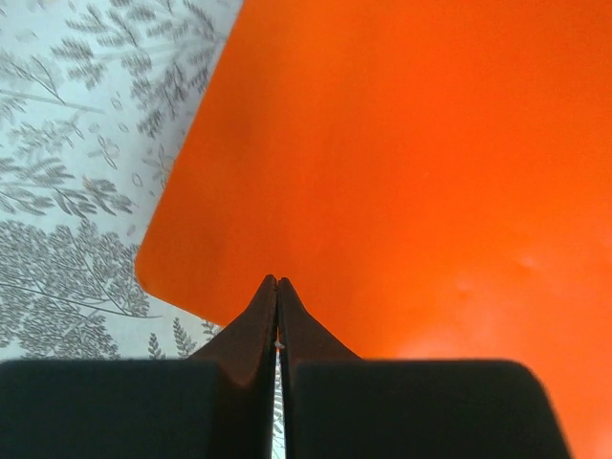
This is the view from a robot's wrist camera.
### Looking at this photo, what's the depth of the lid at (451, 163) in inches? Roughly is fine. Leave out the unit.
9

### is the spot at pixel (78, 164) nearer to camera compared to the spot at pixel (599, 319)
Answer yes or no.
no

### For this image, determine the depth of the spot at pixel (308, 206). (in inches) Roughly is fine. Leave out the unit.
9

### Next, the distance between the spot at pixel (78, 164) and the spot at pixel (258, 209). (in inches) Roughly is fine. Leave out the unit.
5

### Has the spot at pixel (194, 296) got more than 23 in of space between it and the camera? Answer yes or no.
no

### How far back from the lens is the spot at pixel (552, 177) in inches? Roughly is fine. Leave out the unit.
9

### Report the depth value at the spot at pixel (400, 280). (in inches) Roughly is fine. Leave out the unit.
9

